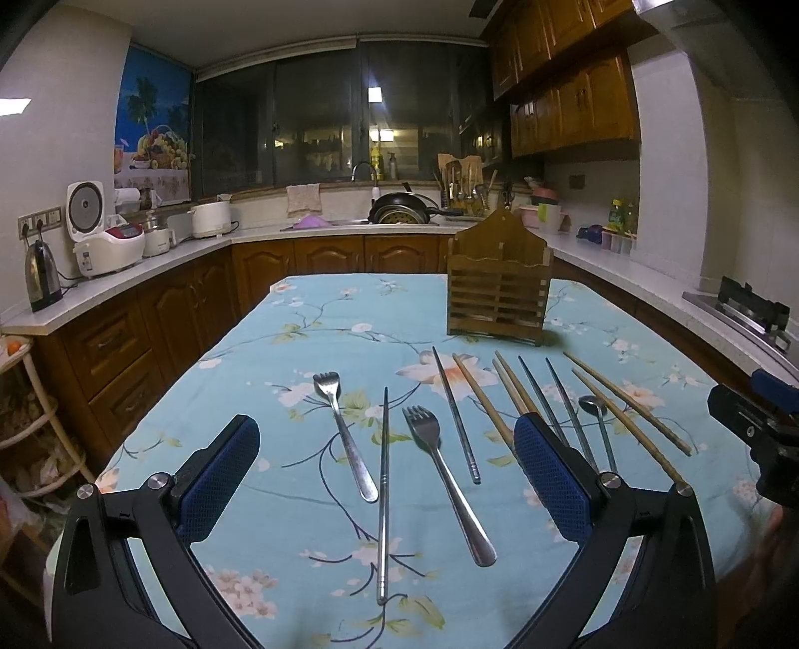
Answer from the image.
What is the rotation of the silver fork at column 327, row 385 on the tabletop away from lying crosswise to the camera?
68°
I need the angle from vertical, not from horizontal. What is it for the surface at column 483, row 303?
0°
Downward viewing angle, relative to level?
24°
